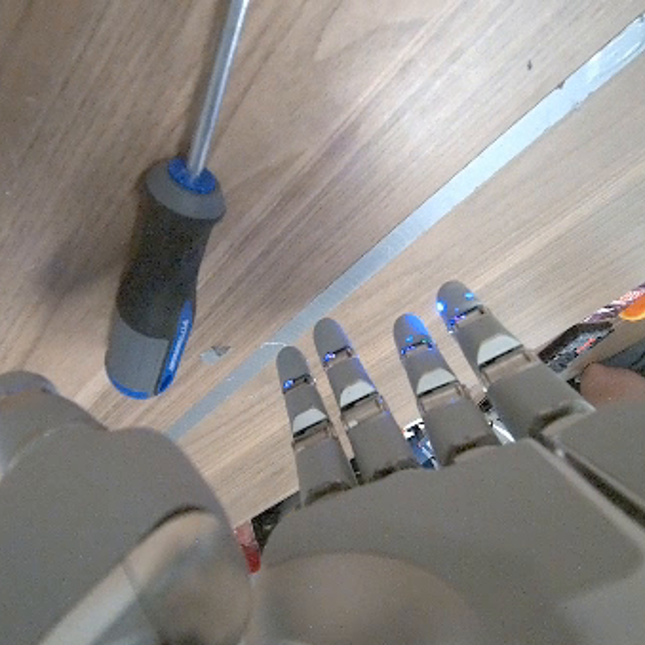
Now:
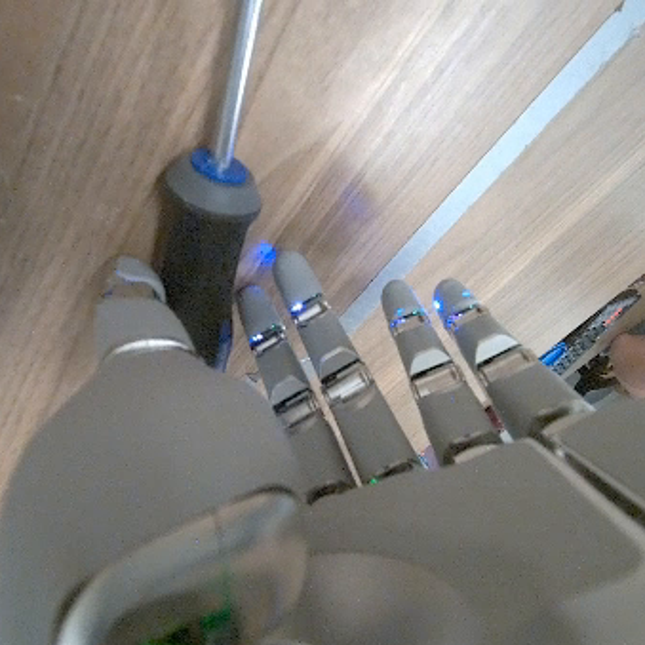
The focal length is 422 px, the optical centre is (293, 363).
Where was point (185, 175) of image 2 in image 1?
[161, 180]
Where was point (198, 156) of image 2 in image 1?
[174, 165]
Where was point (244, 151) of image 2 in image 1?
[216, 164]
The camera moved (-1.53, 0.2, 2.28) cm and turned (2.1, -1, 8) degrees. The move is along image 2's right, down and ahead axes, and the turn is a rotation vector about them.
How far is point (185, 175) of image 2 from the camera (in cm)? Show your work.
Match in image 1: (161, 180)
Lens distortion: small, but non-square pixels can throw off triangulation
Estimated depth ≈ 10.3 cm
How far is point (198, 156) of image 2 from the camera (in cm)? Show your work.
Match in image 1: (174, 165)
Lens distortion: small, but non-square pixels can throw off triangulation
Estimated depth ≈ 10.5 cm
